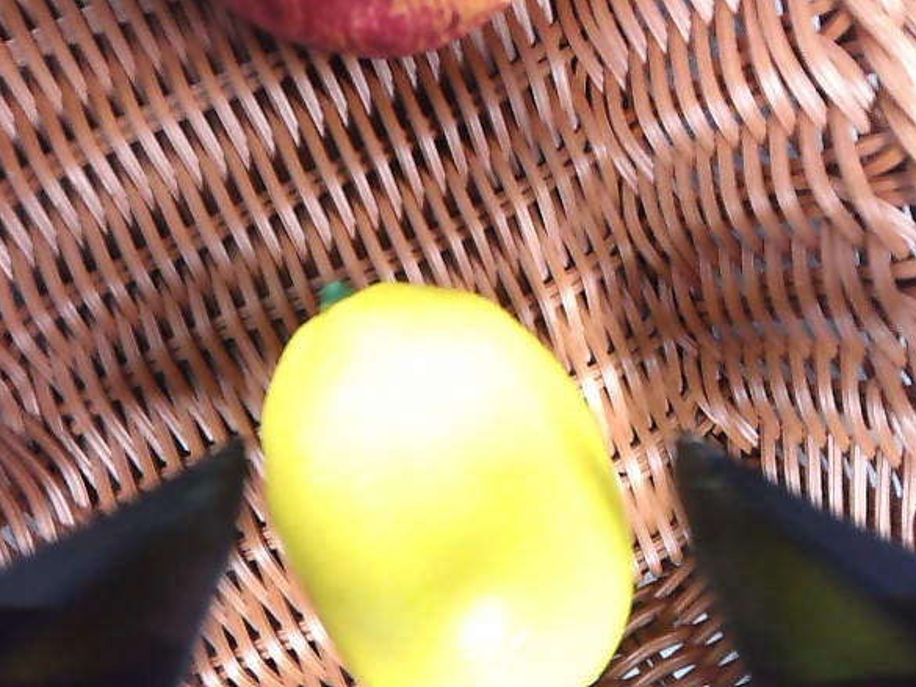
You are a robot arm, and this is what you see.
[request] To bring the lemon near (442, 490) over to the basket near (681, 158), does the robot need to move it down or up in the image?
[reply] up
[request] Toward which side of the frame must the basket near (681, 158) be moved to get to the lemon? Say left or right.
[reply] left
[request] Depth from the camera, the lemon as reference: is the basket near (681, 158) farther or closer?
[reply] farther
